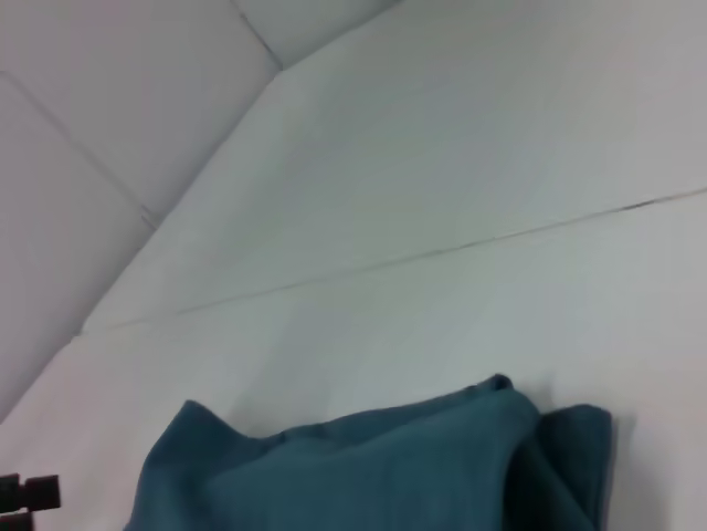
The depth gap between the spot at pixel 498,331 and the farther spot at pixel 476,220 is 9 centimeters.
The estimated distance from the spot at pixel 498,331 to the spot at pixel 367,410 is 8 centimeters.
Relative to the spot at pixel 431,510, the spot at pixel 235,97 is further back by 86 centimeters.
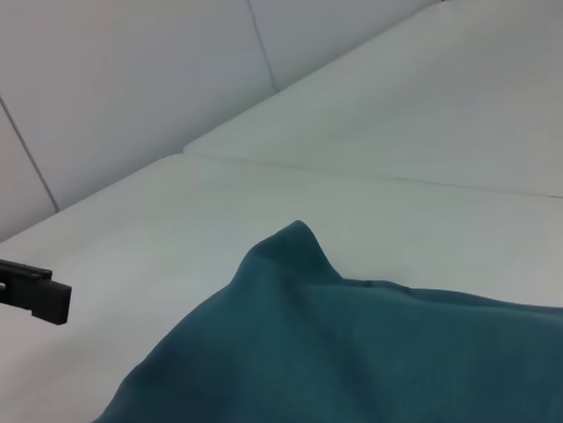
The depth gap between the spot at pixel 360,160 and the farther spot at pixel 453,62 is 19 centimeters.
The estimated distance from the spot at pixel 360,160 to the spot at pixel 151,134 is 39 centimeters.
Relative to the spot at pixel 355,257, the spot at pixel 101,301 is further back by 8 centimeters.
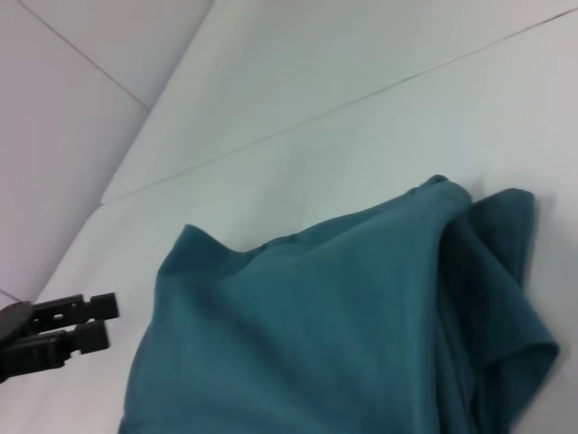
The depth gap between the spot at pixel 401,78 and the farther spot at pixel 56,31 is 44 centimeters.
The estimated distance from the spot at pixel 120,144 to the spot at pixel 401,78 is 63 centimeters.
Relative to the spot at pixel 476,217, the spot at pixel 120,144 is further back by 66 centimeters.
